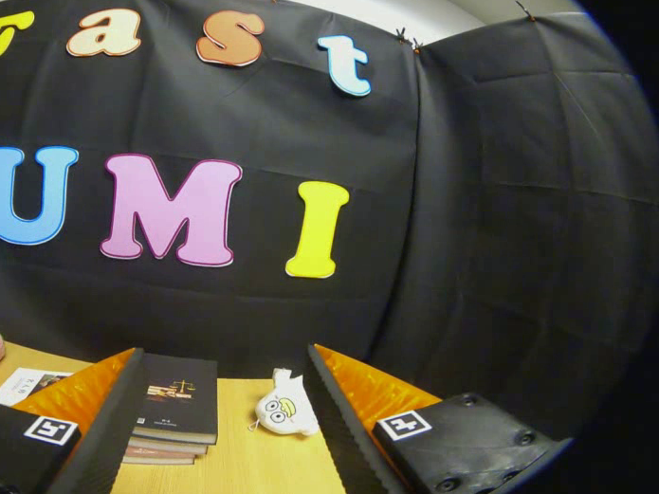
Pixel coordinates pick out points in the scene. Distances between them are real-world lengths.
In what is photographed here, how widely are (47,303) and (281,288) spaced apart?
69.4cm

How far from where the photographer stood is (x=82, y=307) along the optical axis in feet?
2.10

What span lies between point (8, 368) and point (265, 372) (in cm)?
76.3

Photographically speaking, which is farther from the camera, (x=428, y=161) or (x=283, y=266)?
(x=428, y=161)

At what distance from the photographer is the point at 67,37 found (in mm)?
454

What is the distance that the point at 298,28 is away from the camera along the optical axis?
77.8cm

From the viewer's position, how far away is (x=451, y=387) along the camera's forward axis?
0.81 meters

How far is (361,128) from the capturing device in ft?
3.02

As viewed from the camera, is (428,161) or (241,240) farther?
(428,161)

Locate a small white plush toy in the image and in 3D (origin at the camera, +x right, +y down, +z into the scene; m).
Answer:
(284, 412), at (-0.058, 0.369, 0.524)

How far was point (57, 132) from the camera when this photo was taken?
52.8 cm

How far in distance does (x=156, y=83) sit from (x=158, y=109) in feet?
0.29

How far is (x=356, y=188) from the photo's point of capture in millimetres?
937

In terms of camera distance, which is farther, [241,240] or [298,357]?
[298,357]

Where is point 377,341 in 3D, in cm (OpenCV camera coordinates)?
(19.6, 39.0, 109.3)

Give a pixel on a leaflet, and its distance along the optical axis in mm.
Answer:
[28,385], 348 mm

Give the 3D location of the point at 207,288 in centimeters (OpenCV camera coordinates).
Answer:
(-32.5, 13.4, 78.7)

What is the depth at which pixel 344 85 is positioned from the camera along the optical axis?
0.89 m

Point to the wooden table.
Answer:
[238, 484]

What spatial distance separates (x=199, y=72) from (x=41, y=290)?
854 mm
